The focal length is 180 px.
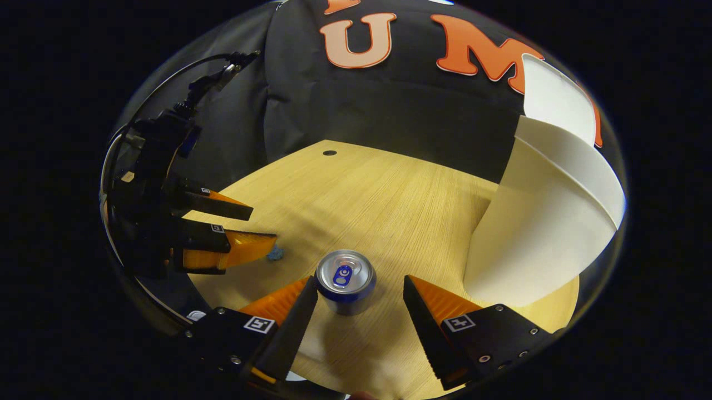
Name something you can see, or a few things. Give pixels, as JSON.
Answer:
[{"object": "pop can", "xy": [345, 281]}]

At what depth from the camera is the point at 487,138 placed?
1.254 ft

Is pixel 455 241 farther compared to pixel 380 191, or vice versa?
pixel 380 191

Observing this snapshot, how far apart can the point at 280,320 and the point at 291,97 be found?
754 millimetres

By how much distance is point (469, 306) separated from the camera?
8.1 centimetres

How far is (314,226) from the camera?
0.340 meters

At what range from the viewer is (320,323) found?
187 mm

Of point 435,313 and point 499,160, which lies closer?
point 435,313

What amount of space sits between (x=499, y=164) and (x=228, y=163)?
988 millimetres

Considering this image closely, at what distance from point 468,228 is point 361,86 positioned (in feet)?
1.839

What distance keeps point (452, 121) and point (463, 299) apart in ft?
1.699

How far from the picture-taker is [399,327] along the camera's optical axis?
0.181 meters

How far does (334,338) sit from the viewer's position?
0.554 ft

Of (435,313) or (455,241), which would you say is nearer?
(435,313)

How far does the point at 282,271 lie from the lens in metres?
0.254

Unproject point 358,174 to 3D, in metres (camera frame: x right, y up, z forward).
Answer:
(0.004, 0.096, 0.491)

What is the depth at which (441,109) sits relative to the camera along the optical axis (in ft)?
1.327

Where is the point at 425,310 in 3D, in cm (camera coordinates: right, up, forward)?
(4.4, -7.7, 8.9)
